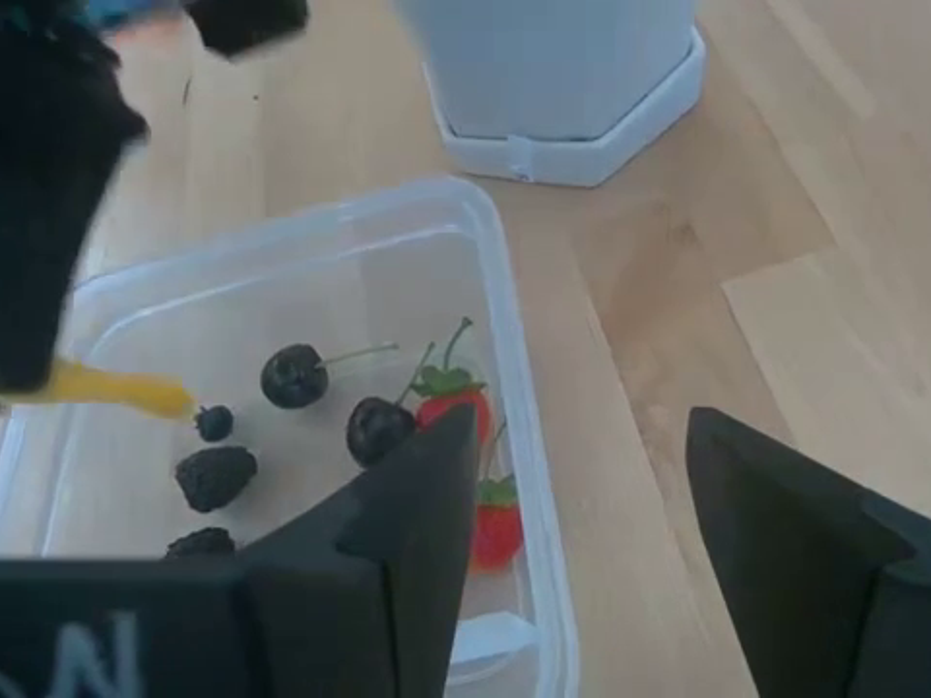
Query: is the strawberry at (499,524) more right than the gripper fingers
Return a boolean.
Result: false
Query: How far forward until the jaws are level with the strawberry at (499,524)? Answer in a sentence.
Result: The axial distance from the jaws to the strawberry at (499,524) is 70mm.
